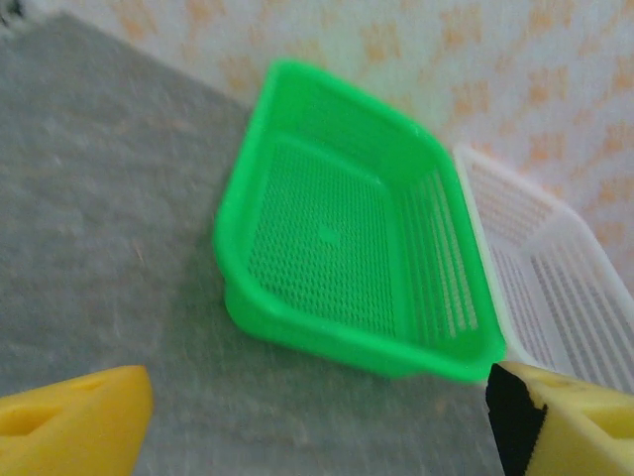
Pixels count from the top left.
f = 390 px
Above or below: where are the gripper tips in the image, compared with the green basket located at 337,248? below
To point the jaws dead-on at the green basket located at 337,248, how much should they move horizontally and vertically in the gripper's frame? right by 0.02 meters and down by 0.13 meters
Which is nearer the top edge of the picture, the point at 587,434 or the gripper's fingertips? the gripper's fingertips
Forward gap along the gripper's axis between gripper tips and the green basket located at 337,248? 0.33 meters
